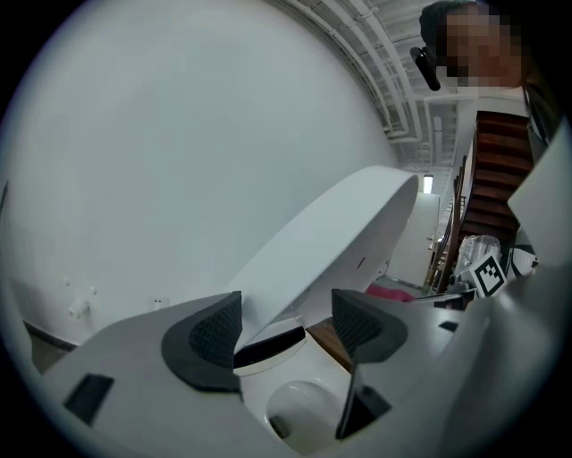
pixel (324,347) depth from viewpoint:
77 cm
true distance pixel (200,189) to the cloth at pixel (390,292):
59 cm
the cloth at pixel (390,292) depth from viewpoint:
20 cm
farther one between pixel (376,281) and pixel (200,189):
pixel (376,281)
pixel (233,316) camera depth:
7 cm
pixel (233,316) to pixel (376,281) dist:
262 cm
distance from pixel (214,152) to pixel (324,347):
131 cm
